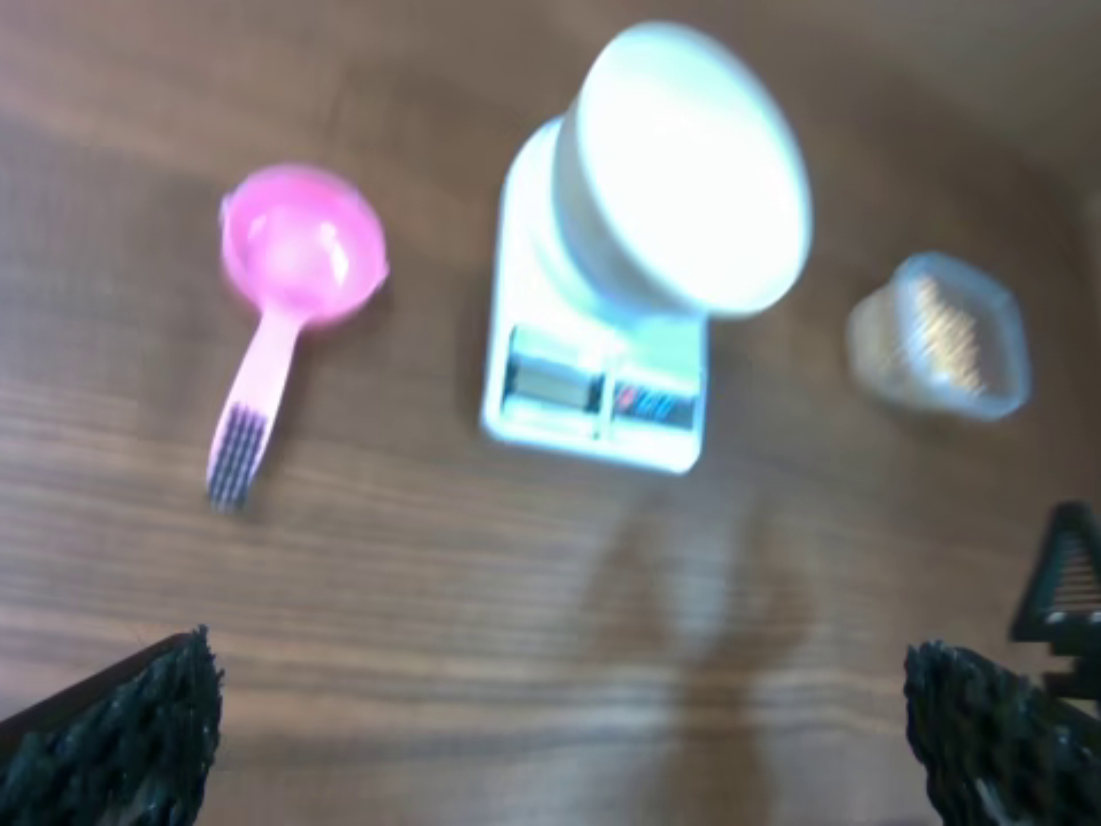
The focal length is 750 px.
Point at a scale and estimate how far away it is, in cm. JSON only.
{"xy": [636, 255], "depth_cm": 37.1}
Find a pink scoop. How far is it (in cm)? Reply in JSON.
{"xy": [306, 262], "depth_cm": 37.1}
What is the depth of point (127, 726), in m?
0.08
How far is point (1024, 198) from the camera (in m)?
0.88
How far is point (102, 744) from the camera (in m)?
0.07
